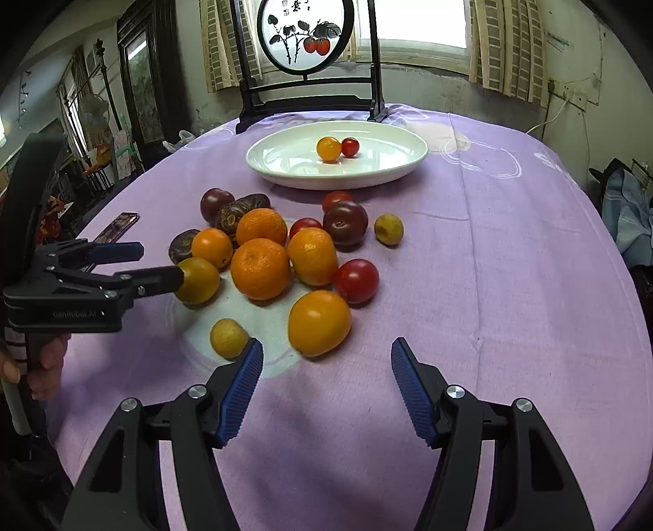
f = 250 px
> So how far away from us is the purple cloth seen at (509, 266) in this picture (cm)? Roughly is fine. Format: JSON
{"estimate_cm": 18}
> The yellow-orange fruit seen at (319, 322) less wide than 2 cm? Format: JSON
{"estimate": false}
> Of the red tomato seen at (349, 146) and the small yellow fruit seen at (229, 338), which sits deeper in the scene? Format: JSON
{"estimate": "red tomato"}
